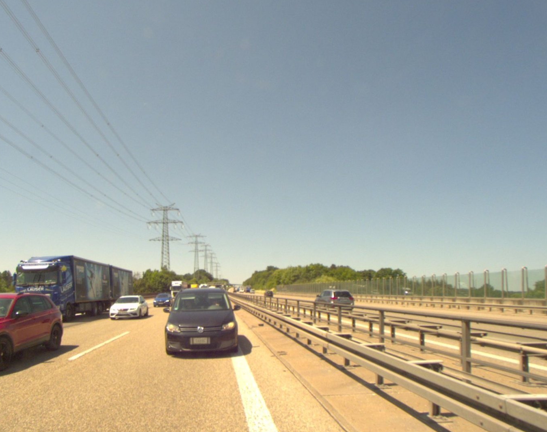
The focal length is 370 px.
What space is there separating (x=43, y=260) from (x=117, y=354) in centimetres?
1292

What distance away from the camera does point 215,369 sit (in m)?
7.22

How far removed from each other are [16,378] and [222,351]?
170 inches

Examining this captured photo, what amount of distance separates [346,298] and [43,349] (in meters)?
18.1

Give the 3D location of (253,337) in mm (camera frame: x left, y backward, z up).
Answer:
(731, -12003, -4048)

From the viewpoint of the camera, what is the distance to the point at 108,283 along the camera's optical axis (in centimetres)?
2719

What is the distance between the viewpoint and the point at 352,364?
5241 millimetres

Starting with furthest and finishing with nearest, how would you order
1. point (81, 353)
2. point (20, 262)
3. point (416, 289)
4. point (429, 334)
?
point (416, 289), point (20, 262), point (81, 353), point (429, 334)

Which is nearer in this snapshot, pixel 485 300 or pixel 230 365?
pixel 230 365

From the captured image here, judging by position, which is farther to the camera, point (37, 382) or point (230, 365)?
point (230, 365)

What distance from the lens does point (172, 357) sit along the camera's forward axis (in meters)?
7.86

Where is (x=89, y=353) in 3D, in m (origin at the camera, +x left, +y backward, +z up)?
(5.14, -9.10, -3.71)

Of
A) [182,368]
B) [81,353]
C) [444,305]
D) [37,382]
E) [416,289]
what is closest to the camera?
[37,382]

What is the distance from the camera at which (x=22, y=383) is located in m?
5.84

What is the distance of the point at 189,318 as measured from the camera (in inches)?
329

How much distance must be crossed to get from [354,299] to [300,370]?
1665 centimetres

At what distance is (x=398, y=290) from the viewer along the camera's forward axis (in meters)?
50.8

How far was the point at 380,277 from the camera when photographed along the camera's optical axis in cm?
5706

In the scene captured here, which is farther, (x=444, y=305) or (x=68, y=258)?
(x=444, y=305)

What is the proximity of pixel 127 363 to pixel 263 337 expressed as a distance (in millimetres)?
4758

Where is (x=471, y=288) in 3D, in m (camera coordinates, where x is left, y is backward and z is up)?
(-17.96, -37.39, -7.06)

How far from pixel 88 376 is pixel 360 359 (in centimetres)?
521

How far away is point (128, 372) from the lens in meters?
6.80
